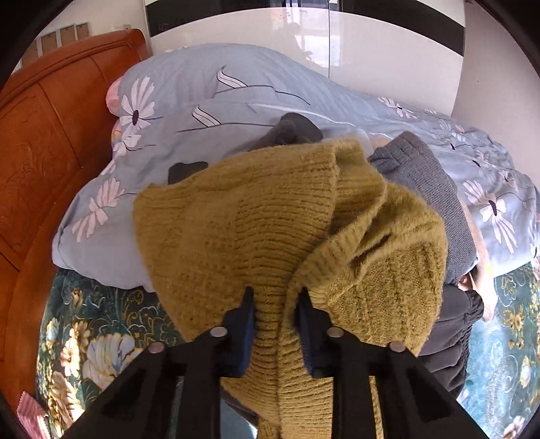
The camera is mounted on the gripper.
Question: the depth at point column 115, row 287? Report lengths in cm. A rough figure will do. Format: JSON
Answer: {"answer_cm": 30}

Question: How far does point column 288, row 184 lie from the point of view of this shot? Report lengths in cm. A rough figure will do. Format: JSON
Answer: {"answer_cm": 13}

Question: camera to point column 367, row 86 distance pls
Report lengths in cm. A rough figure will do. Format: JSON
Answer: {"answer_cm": 95}

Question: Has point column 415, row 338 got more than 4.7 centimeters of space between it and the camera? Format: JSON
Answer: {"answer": true}

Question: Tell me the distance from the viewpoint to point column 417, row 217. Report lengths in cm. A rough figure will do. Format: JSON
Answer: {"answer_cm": 9}

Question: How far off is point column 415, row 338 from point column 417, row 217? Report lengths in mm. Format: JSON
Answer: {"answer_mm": 82}

